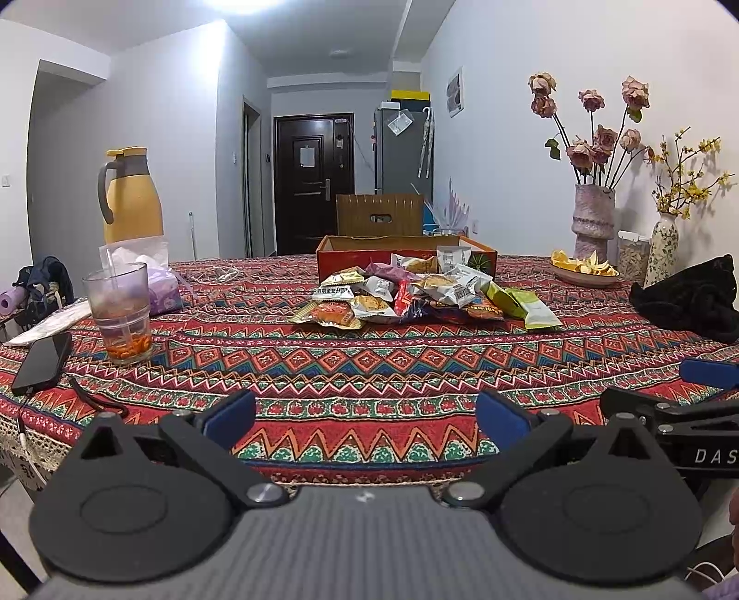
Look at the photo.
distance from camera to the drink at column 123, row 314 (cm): 31.7
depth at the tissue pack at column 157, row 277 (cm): 48.2
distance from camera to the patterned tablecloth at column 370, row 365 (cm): 35.1
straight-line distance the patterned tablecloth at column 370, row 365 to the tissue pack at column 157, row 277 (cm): 38.0
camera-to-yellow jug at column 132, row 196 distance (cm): 55.1
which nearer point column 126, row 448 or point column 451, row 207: point column 126, row 448
